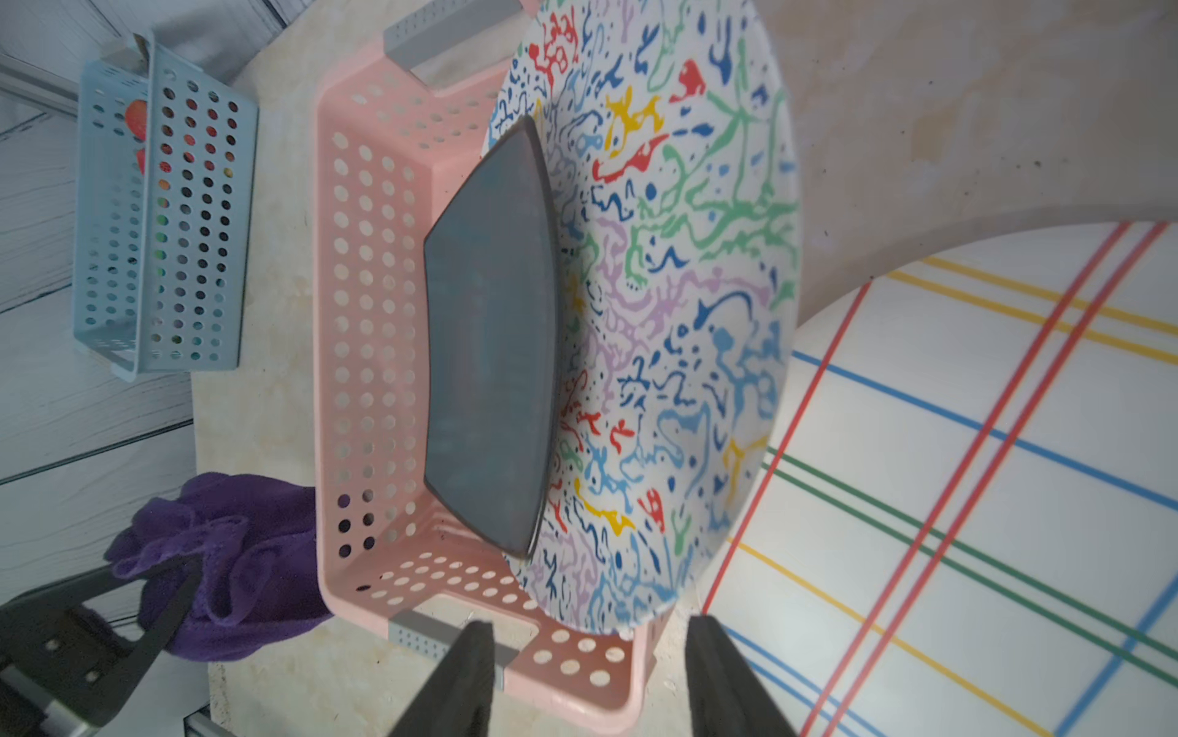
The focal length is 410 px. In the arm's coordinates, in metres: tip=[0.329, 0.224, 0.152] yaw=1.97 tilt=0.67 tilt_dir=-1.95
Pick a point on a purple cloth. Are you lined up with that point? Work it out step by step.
Purple cloth: at (239, 520)
Going straight down, the gripper lands at: (648, 562)
Gap right in the picture ≈ -0.239 m
Gap up in the picture ≈ -0.022 m (as if seen from straight overhead; perspective puts the point's pixel above the landing spot)
Picture right, in the arm's axes = (cos(yaw), sin(yaw)) = (cos(1.97), sin(1.97)) = (-0.389, 0.921)
Picture up, in the arm's axes = (-sin(yaw), cos(yaw)) = (-0.921, -0.389)
Move = gap right × picture right + gap up × picture up = -0.239 × (-0.389, 0.921) + (-0.022) × (-0.921, -0.389) = (0.113, -0.212) m
New position = tip + move = (0.329, 0.224) + (0.113, -0.212) = (0.442, 0.012) m
Distance to move = √(0.113² + (-0.212)²) = 0.240 m
Lined up (within 0.02 m)? 0.240 ≥ 0.02, so no
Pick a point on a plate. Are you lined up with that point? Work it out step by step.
Plate: at (648, 88)
Going straight down, the gripper lands at: (648, 562)
Gap right in the picture ≈ 0.001 m
Gap up in the picture ≈ 0.133 m
Picture right, in the arm's axes = (cos(yaw), sin(yaw)) = (cos(1.97), sin(1.97)) = (-0.389, 0.921)
Picture up, in the arm's axes = (-sin(yaw), cos(yaw)) = (-0.921, -0.389)
Move = gap right × picture right + gap up × picture up = 0.001 × (-0.389, 0.921) + 0.133 × (-0.921, -0.389) = (-0.123, -0.051) m
New position = tip + move = (0.329, 0.224) + (-0.123, -0.051) = (0.206, 0.173) m
Distance to move = √((-0.123)² + (-0.051)²) = 0.133 m
Lined up (within 0.02 m)? 0.133 ≥ 0.02, so no
